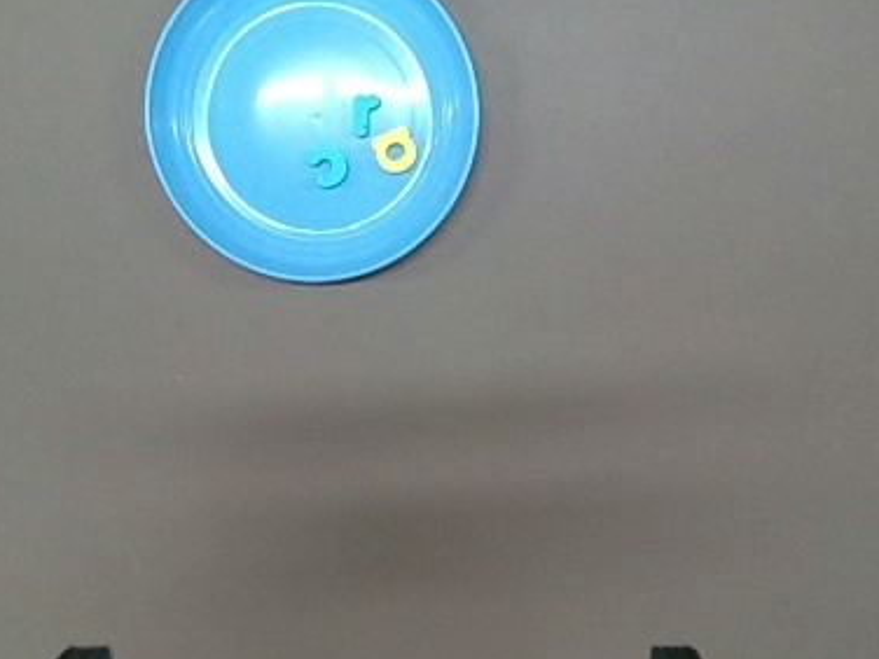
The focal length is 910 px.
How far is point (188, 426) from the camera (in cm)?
58.3
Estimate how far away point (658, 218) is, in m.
0.56
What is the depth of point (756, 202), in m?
0.56
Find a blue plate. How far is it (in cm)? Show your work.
Location: (248, 33)
Endpoints: (146, 112), (480, 112)
Size in the image = 480 - 146 = 334 px
Actual size ≈ 19.7 cm
Depth = focal length · actual size / size in the image = 910 · 19.7 / 334 = 53.7 cm
